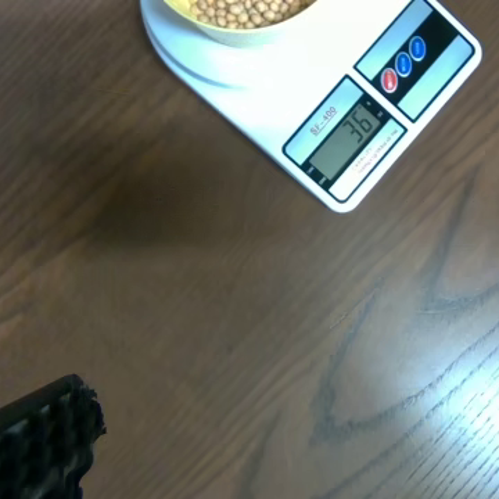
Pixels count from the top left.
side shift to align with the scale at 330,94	right by 12 millimetres
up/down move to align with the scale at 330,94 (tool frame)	up by 33 millimetres
